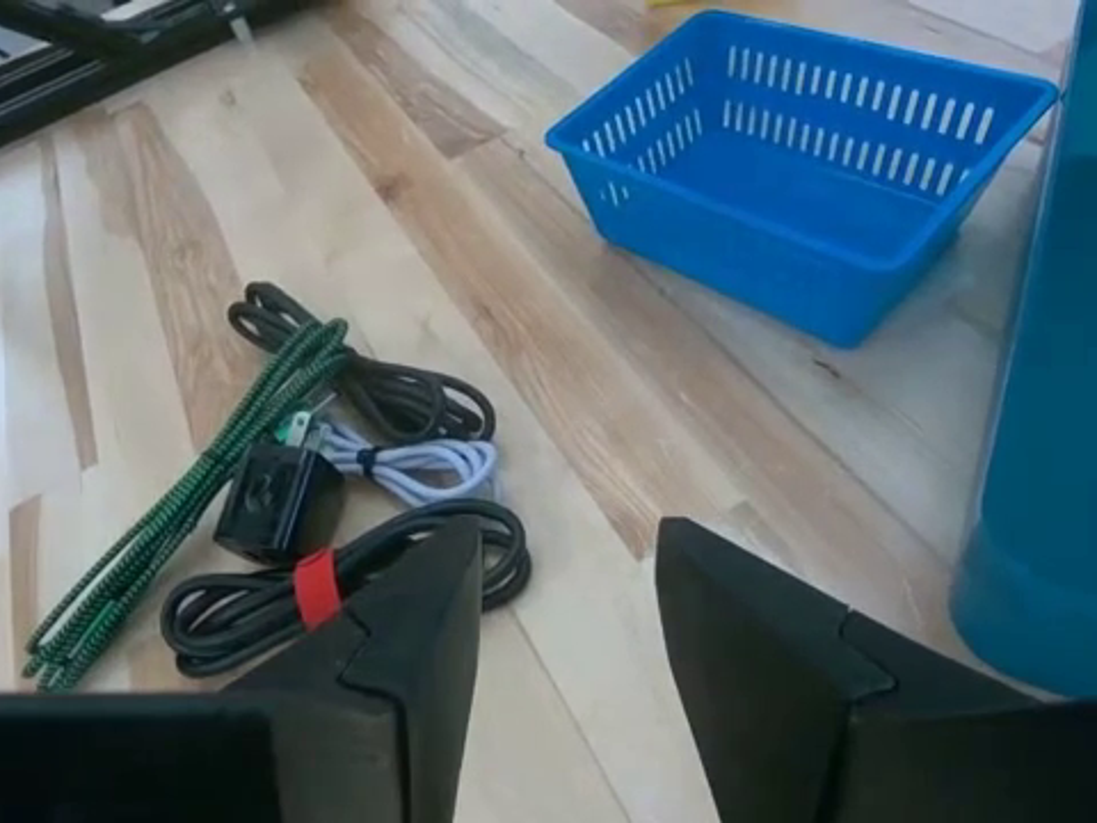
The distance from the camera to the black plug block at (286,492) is 26.2cm.
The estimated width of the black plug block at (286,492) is 3.9cm.
